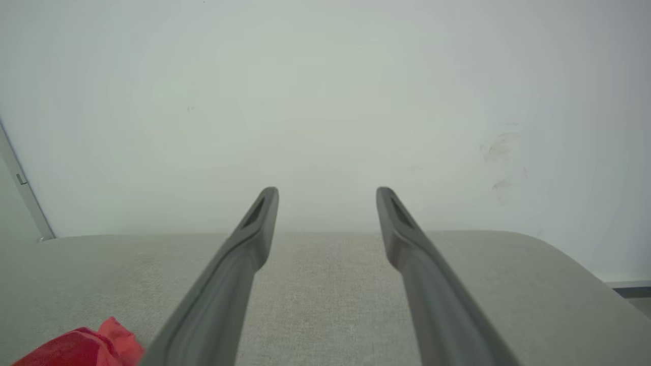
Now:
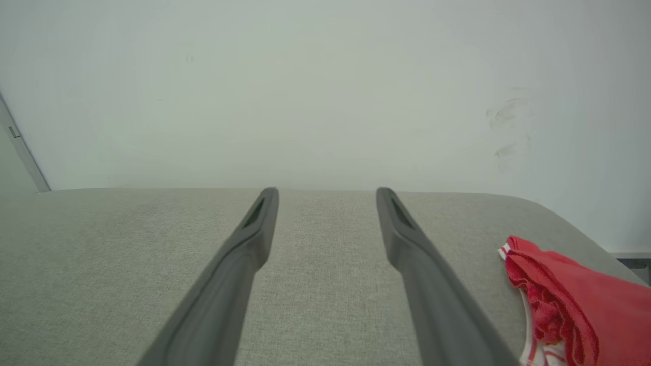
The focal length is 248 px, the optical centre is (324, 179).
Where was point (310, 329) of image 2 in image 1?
out of view
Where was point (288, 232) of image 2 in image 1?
[283, 284]
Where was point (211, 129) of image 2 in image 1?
[212, 173]
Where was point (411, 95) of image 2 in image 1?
[404, 135]
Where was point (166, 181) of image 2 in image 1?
[167, 224]
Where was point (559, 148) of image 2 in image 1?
[557, 178]
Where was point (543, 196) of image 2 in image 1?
[547, 227]
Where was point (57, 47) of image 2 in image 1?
[66, 100]
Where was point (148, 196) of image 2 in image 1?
[147, 245]
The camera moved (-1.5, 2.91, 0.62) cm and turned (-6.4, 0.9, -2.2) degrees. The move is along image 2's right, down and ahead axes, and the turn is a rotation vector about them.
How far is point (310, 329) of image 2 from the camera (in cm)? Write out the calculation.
Same point in image 1: out of view, so can't triangulate
Depth by eye: about 21.5 cm
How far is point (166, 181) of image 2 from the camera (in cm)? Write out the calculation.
Same point in image 1: (167, 224)
Lens distortion: small
Corrected for the turn = (167, 224) rotated by (6.4, -0.9, 2.2) degrees = (162, 190)
Shift in y = 190 - 181 = 9 px, too small to triangulate
Depth by eye: about 72.6 cm
